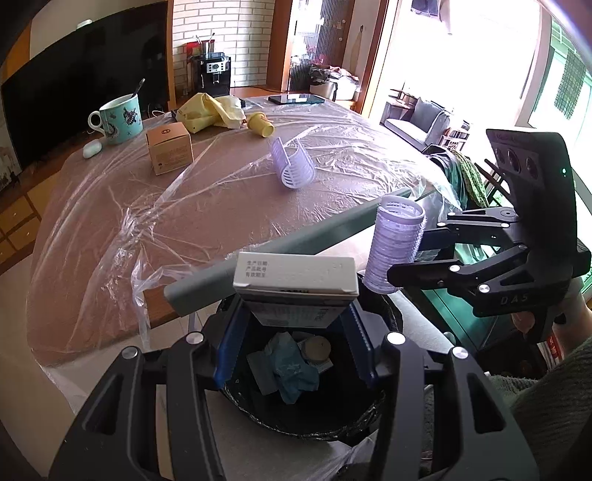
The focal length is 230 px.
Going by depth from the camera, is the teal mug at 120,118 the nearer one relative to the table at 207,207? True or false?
false
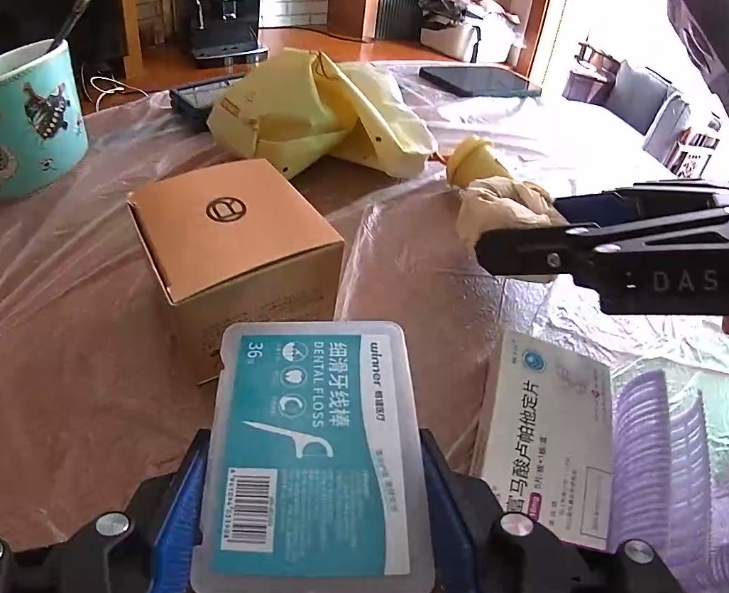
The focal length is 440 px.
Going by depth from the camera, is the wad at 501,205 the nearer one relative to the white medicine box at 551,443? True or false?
false
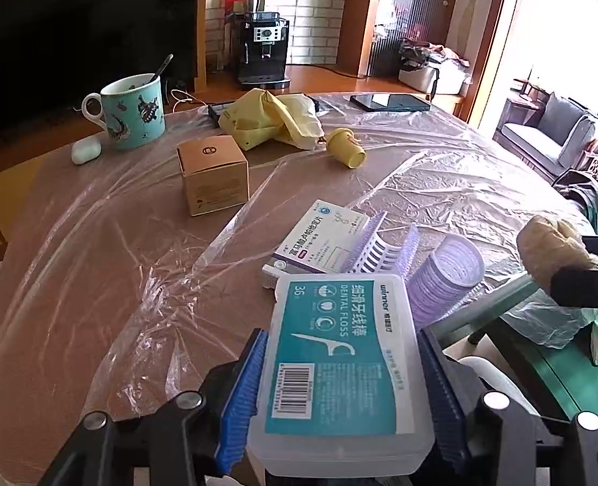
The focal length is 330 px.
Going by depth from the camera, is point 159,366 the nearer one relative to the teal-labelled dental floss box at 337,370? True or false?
false
